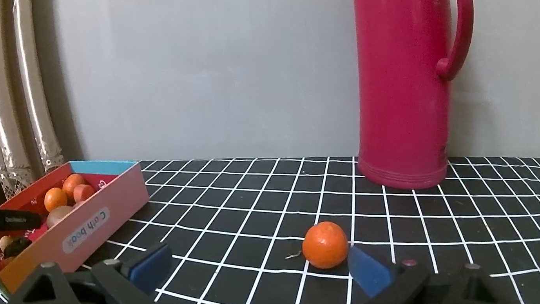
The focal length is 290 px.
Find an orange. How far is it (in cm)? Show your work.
Pixel: (325, 244)
Endpoints: (306, 257), (344, 233)
Apparent size = sqrt((344 - 306)^2 + (257 - 233)^2) = 45 px
Real size ≈ 3.8 cm
Depth = focal length * real size / apparent size = 290 * 3.8 / 45 = 24.5 cm
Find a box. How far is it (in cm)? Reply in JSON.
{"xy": [82, 232], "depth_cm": 26.6}
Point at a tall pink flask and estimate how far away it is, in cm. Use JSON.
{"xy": [408, 50], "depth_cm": 27.1}
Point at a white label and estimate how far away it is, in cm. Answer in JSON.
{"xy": [101, 218], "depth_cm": 29.4}
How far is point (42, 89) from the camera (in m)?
0.525
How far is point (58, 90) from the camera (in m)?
0.582
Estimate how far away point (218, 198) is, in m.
0.372
